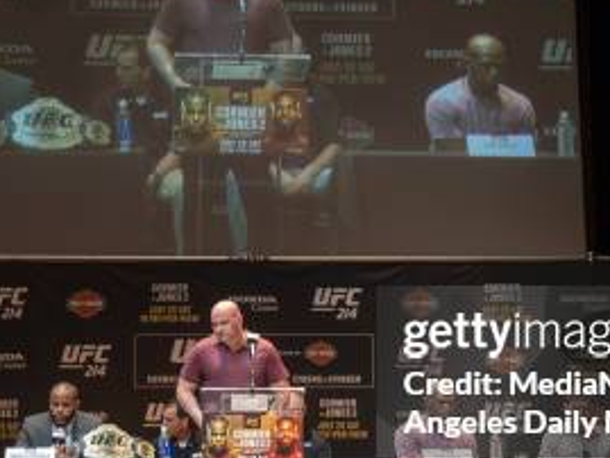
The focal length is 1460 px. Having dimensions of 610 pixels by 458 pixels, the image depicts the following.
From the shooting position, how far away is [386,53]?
378 inches

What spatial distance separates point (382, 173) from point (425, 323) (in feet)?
8.91

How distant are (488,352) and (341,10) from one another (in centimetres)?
350

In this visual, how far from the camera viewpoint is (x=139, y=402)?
29.6ft

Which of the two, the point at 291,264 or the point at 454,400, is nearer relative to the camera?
the point at 454,400

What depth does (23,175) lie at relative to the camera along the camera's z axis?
9.35 meters

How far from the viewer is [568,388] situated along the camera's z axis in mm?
6667

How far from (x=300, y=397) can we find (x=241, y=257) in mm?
3262

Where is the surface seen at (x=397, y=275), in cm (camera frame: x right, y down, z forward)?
(58, 29, 915)

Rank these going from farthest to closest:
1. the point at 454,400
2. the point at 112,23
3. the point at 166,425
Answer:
the point at 112,23, the point at 166,425, the point at 454,400

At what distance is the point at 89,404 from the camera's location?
9.00 m

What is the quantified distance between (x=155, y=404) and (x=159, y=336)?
423 millimetres

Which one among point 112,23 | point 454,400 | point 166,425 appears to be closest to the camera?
point 454,400

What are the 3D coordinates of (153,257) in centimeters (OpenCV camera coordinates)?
(-96, 18, 915)

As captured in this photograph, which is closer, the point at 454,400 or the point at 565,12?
the point at 454,400

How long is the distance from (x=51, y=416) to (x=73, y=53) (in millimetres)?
2733

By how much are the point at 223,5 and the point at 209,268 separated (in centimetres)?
177

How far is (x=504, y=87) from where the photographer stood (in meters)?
9.61

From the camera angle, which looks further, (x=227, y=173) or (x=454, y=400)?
(x=227, y=173)

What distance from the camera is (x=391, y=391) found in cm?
676

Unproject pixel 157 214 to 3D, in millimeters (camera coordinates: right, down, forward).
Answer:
(-948, -95, 9354)

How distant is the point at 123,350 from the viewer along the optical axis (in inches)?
357

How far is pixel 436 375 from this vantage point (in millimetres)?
6699
